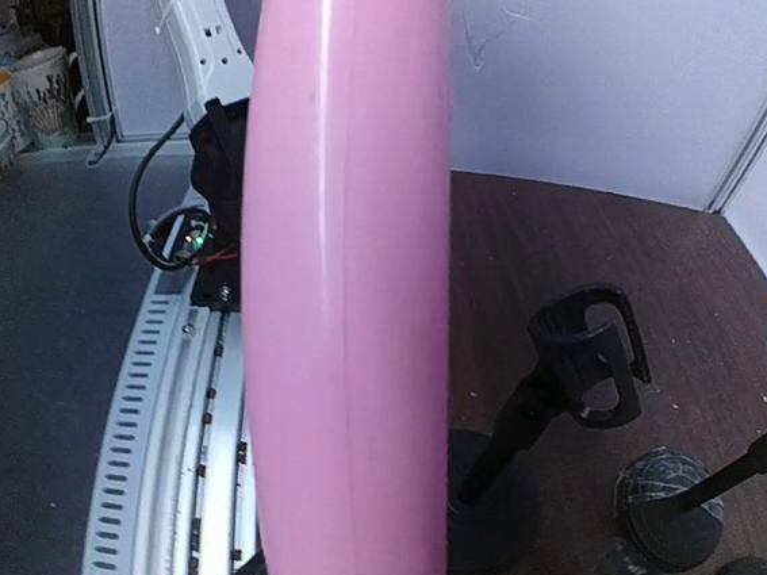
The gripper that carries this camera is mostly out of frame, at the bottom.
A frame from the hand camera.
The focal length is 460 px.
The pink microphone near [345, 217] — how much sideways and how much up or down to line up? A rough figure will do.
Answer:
left 13 millimeters; up 76 millimeters
